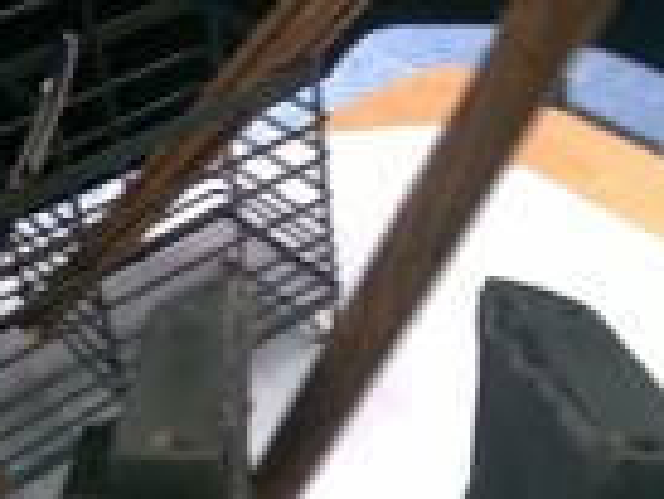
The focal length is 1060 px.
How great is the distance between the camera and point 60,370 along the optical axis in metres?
0.41

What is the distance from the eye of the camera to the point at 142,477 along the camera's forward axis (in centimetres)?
7.1

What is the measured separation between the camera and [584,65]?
1.98 meters

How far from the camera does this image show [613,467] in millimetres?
74

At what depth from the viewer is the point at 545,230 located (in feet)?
1.60

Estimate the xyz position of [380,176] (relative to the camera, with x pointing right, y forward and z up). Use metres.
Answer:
(0.023, 0.530, 0.035)

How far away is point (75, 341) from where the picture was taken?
0.42 metres

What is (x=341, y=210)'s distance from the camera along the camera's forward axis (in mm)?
507

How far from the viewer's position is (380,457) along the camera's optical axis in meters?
0.38

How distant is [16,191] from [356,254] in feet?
0.68

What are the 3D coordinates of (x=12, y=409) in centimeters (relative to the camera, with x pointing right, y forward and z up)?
(-12.3, 39.7, -6.2)

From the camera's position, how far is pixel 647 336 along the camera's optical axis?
1.398ft

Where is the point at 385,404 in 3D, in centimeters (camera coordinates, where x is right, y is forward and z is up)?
(2.0, 40.2, -6.0)
